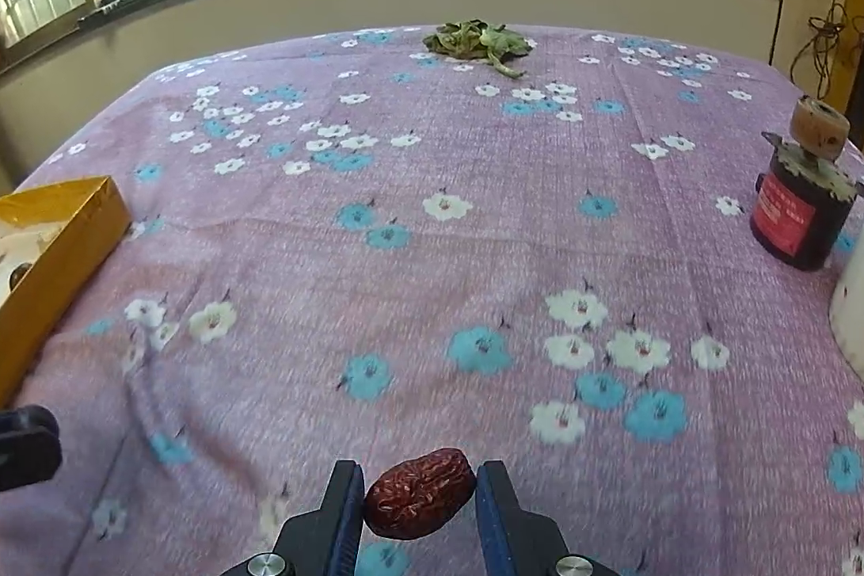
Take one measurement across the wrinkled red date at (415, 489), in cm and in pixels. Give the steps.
Physical span ≈ 2.0 cm
Endpoints: (401, 462), (436, 531)
Span in pixels = √((436 - 401)² + (531 - 462)²) = 77 px
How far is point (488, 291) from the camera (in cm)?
21.8
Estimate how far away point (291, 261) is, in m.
0.247
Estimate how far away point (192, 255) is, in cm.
26.1
